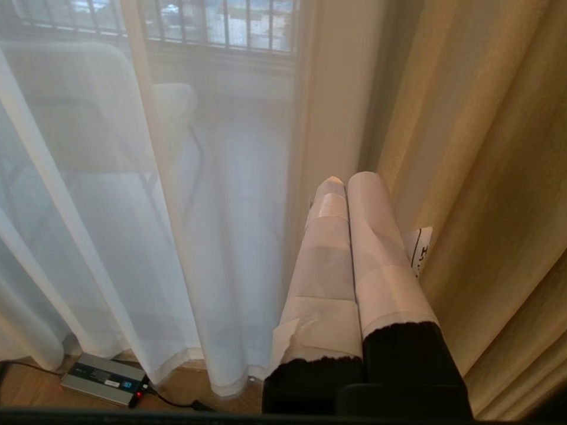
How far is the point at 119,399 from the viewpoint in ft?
3.428

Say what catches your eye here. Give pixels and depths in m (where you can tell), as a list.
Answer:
- sheer [232,236]
- white paper tag [422,250]
- grey power adapter [104,380]: 1.079 m
- drape [527,177]

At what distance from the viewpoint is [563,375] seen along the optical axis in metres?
0.575

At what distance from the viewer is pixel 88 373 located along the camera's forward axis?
3.585 feet

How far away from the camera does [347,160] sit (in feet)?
1.633

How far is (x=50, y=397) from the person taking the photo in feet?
3.494

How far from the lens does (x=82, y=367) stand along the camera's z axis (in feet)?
3.613

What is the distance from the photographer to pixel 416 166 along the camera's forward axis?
445 mm

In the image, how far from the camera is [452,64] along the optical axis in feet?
1.181
